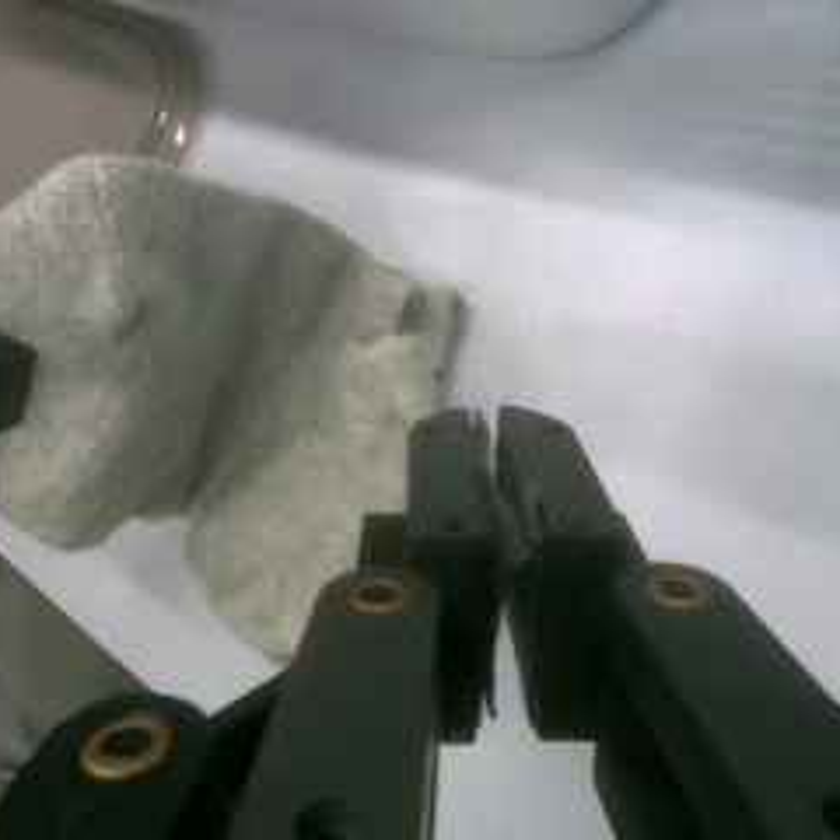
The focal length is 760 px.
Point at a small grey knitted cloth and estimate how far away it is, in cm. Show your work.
Location: (243, 351)
Edges: (72, 548), (245, 197)
Span in pixels = √((245 - 72)² + (548 - 197)²) = 391 px
Real span ≈ 7.3 cm
Depth = focal length · real span / span in pixels = 760 · 7.3 / 391 = 14.2 cm
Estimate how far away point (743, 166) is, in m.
0.149
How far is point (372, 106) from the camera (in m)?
0.198
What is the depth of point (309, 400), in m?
0.163
